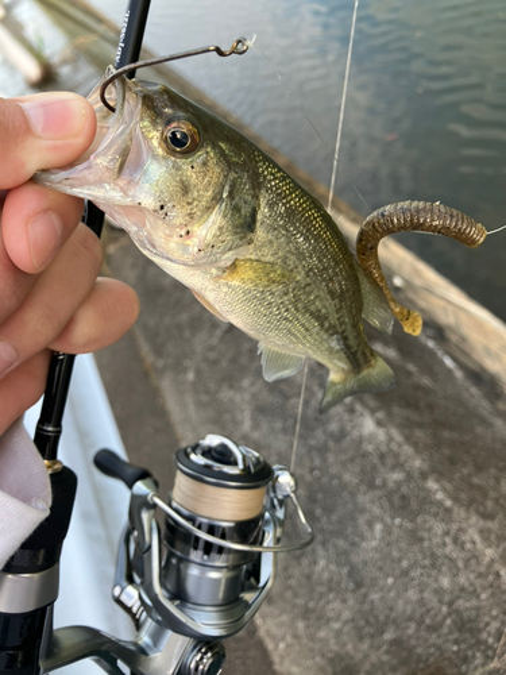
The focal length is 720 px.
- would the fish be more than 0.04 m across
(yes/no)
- yes
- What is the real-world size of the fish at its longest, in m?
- 0.156 m
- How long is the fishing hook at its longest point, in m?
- 0.049 m
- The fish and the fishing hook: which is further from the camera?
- the fish
